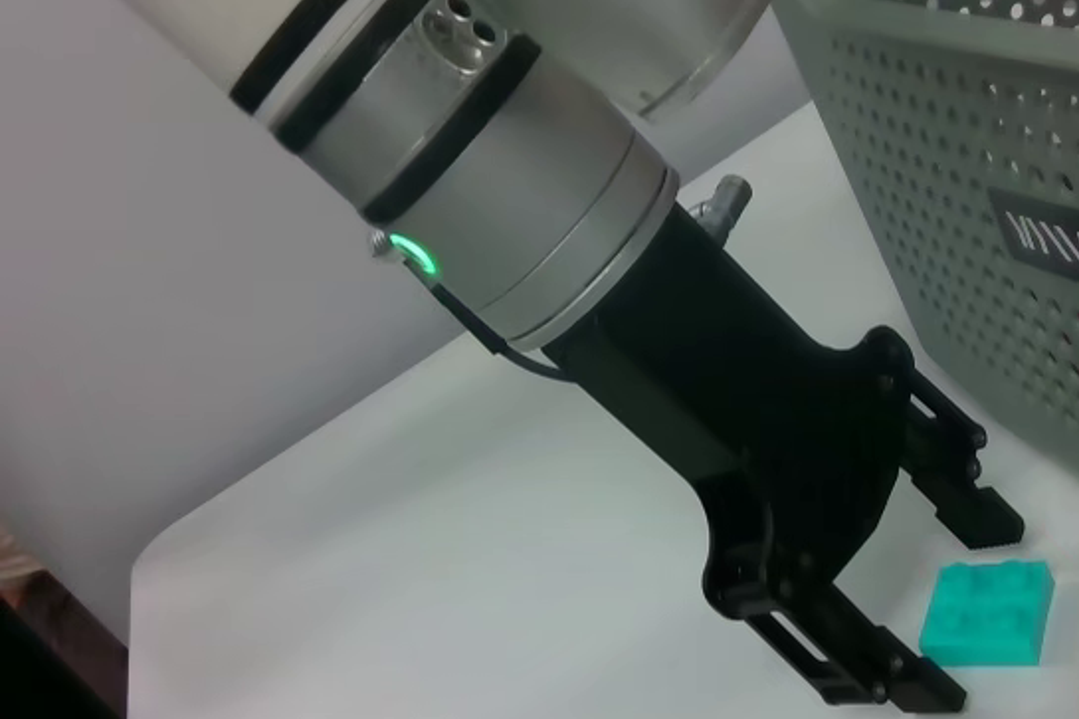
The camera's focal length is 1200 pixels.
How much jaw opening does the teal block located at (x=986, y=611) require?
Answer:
approx. 0.032 meters
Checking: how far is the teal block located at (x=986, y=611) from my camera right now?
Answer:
approx. 0.340 meters
